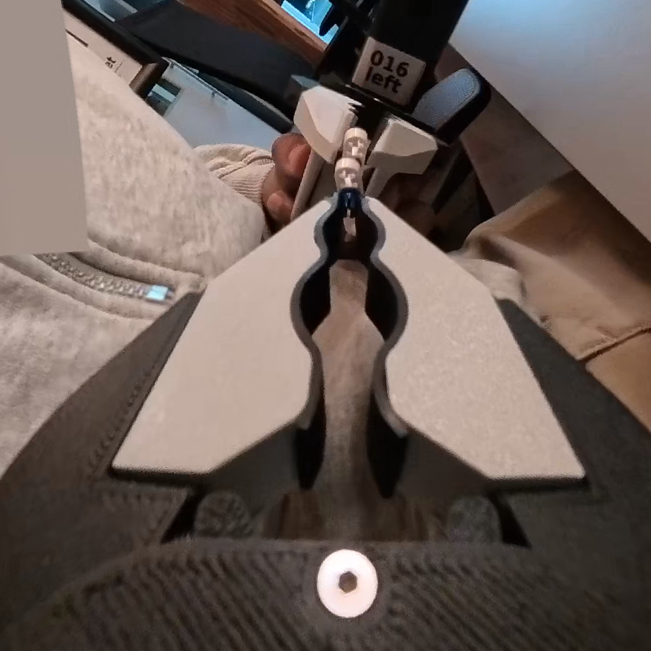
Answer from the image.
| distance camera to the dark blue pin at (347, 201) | 13 cm |
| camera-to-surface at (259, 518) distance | 9 cm |
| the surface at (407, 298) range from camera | 9 cm |
